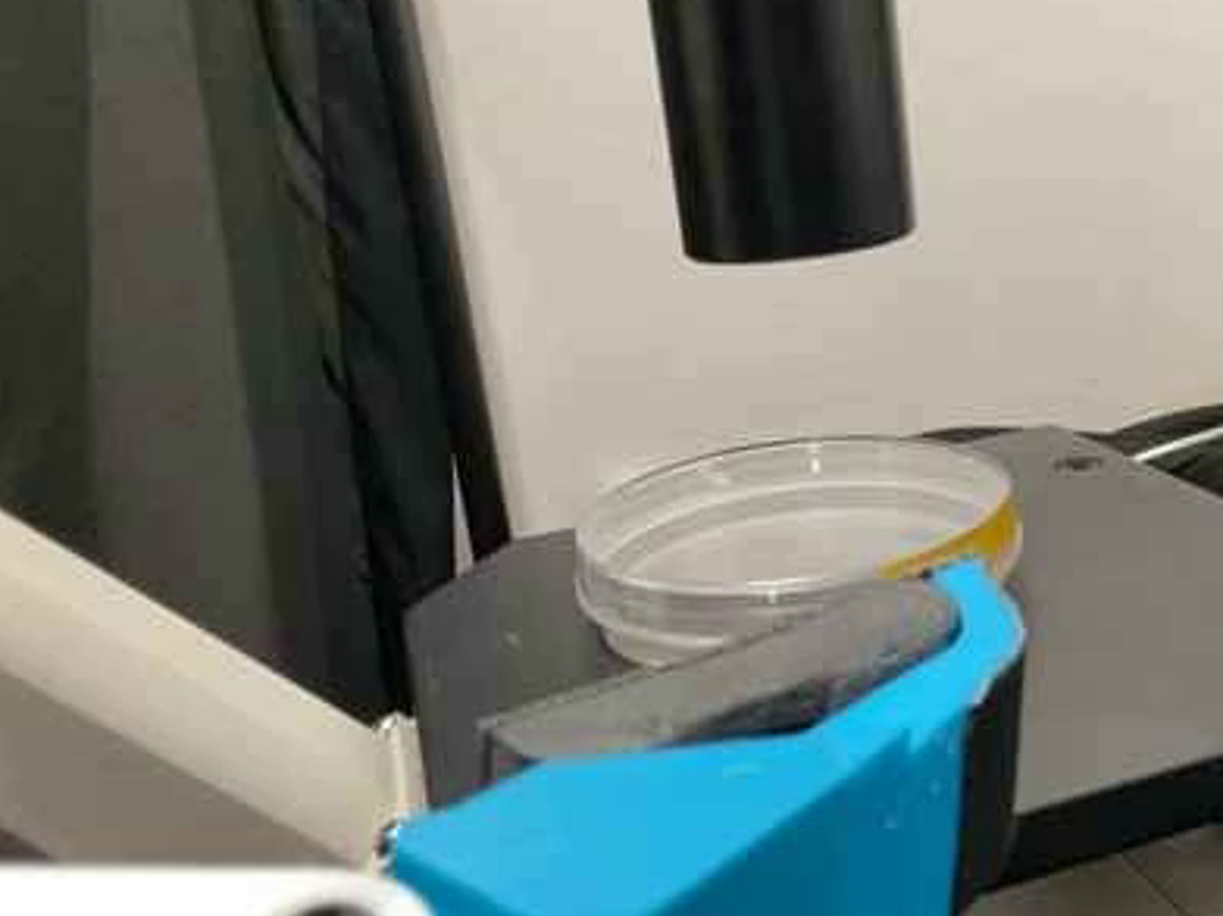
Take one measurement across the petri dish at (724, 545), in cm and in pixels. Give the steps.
Actual size ≈ 8.3 cm
Edge pixels: (575, 587), (1009, 479)
Apparent size = sqrt((1009 - 575)^2 + (587 - 479)^2) = 447 px
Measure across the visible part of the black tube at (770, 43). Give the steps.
Actual size ≈ 3.9 cm
Edge pixels: (657, 58), (893, 27)
Apparent size = sqrt((893 - 657)^2 + (58 - 27)^2) = 238 px
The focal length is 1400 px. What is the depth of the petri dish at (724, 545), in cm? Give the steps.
Depth = focal length * actual size / apparent size = 1400 * 8.3 / 447 = 26.0 cm
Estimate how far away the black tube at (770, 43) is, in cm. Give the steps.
Depth = focal length * actual size / apparent size = 1400 * 3.9 / 238 = 22.9 cm
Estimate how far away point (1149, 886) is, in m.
0.255
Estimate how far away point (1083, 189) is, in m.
0.809
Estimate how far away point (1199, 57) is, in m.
0.792
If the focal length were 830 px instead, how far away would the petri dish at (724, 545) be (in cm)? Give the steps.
Depth = focal length * actual size / apparent size = 830 * 8.3 / 447 = 15.4 cm
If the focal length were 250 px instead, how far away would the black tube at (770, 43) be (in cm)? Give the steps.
Depth = focal length * actual size / apparent size = 250 * 3.9 / 238 = 4.1 cm
